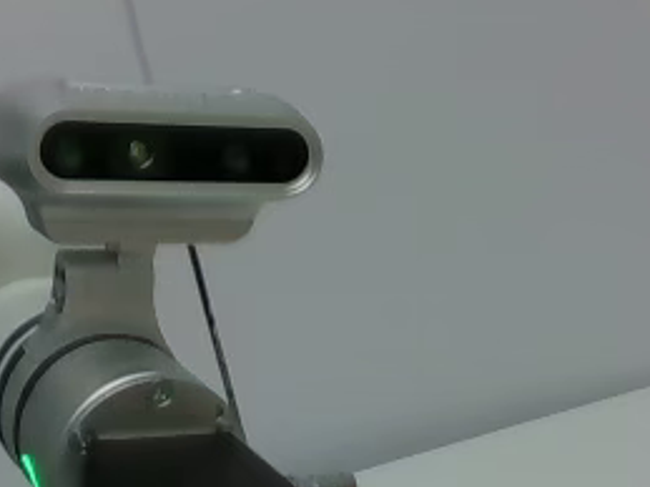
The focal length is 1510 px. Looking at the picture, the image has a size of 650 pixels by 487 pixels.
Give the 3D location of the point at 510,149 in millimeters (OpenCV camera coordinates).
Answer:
(107, -54, 885)

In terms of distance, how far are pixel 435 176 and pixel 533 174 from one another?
0.191 ft

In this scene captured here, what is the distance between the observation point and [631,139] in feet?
2.943

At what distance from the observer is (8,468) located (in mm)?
833

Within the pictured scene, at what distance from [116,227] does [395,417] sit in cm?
46.7

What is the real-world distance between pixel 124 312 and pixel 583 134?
0.460 meters

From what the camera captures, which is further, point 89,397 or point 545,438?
point 545,438

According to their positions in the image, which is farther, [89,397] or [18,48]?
[18,48]

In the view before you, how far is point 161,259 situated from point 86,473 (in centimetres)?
42.4

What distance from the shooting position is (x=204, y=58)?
84.4 centimetres

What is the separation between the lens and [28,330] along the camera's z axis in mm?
513

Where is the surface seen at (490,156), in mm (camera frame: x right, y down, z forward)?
(95, -50, 883)

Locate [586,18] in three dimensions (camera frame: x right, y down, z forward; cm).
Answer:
(14.8, -12.7, 88.2)

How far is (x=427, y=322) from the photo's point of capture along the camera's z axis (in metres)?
0.889

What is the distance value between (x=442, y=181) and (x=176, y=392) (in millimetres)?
434

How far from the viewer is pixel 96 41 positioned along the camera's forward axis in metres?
0.829

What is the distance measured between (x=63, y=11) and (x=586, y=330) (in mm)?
352

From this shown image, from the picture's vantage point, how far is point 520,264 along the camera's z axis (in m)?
0.895

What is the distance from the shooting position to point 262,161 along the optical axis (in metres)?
0.451

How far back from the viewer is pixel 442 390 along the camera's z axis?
896 mm

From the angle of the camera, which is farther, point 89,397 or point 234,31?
point 234,31
